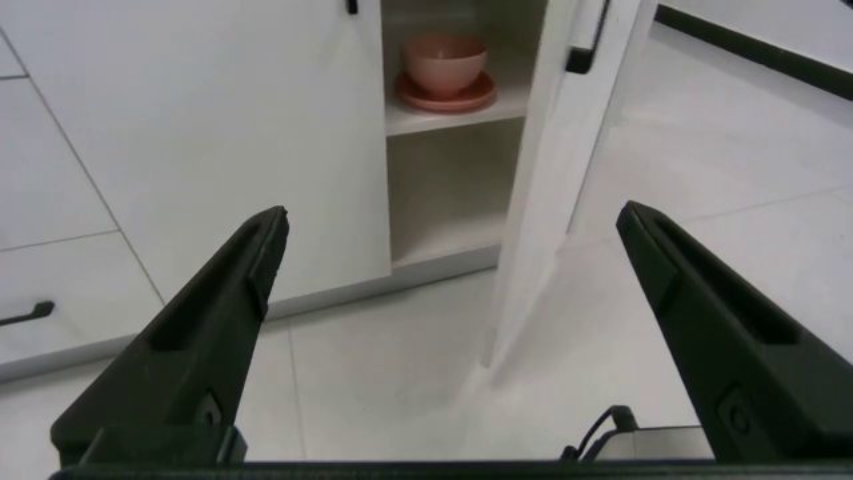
I'm curious how wide the pink bowl is. 119 mm
I'd like the distance from the camera to the pink plate. 688 mm
So how far away from us is the pink bowl in this picture? 655 mm
